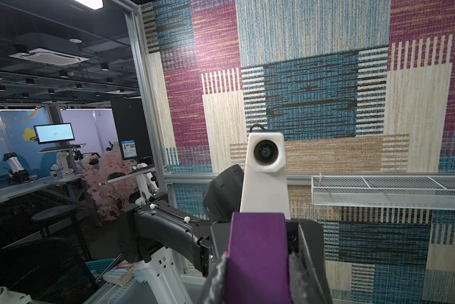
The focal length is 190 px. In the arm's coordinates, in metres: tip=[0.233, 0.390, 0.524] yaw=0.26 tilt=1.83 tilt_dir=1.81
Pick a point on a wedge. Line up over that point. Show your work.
Wedge: pixel (257, 259)
Where the gripper would land: (254, 271)
Offset right in the picture ≈ 0.001 m
Offset up in the picture ≈ 0.000 m
Picture right, in the arm's axes = (cos(yaw), sin(yaw)) = (cos(0.26), sin(0.26)) = (0.966, 0.257)
Picture up, in the arm's axes = (-sin(yaw), cos(yaw)) = (-0.257, 0.966)
Move = offset right * picture right + offset up * picture up = 0.001 * (0.966, 0.257) + 0.000 * (-0.257, 0.966) = (0.001, 0.000) m
Goal = tip + move = (0.233, 0.390) + (0.001, 0.000) = (0.234, 0.390) m
Distance to move = sqrt(0.001^2 + 0.000^2) = 0.001 m
Lined up already (within 0.02 m)? 0.001 < 0.02, so yes
